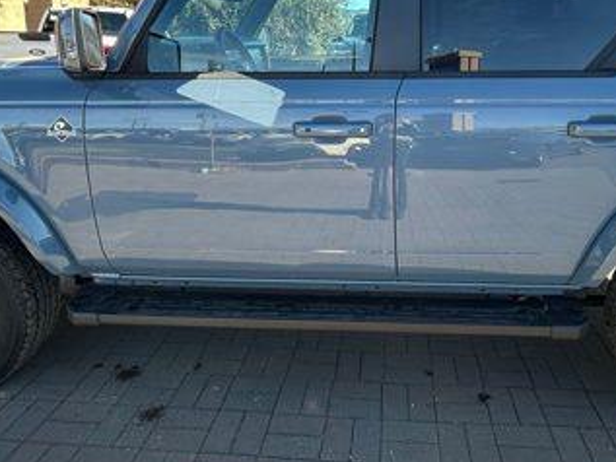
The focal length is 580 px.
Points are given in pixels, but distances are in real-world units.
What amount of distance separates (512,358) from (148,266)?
1.84 metres

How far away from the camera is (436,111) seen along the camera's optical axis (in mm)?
2203

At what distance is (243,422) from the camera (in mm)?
2681

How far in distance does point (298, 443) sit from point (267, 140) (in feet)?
4.04

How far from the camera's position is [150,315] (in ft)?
8.78

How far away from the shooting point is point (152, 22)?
8.00 ft

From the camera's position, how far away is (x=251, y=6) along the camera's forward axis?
252cm

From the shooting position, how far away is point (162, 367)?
3107 millimetres

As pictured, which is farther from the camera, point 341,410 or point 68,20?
point 341,410

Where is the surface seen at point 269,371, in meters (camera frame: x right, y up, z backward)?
(-0.17, -0.66, -3.02)

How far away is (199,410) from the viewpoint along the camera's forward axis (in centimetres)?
277

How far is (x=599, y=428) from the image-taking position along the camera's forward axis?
2.51m

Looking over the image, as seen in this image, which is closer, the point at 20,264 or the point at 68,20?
the point at 68,20

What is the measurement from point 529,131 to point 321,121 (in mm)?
816

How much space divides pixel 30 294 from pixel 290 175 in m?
1.32

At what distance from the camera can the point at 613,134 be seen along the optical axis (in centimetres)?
210

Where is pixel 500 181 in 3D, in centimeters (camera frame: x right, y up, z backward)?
(76, 20, -224)

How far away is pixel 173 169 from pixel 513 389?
1839mm

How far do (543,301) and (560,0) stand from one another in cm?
128

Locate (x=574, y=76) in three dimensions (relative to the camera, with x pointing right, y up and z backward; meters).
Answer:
(1.04, 0.60, -2.12)
